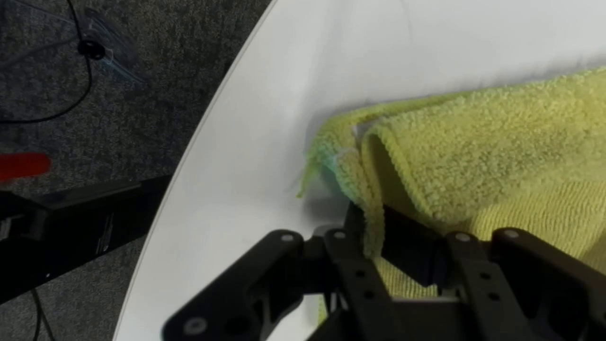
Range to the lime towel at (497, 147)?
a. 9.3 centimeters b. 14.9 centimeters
b. 14.9 centimeters
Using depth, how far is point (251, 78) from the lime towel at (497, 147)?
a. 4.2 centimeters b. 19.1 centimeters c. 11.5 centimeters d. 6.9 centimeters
c. 11.5 centimeters
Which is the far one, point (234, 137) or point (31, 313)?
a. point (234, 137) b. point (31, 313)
b. point (31, 313)
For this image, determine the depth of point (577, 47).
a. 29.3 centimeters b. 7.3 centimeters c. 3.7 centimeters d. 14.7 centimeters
d. 14.7 centimeters
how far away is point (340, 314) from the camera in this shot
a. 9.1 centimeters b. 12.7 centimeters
a. 9.1 centimeters
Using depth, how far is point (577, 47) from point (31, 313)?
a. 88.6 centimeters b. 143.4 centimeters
b. 143.4 centimeters
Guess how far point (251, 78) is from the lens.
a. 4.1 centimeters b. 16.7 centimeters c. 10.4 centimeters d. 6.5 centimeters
b. 16.7 centimeters
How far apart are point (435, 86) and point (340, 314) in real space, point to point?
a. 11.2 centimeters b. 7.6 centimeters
a. 11.2 centimeters
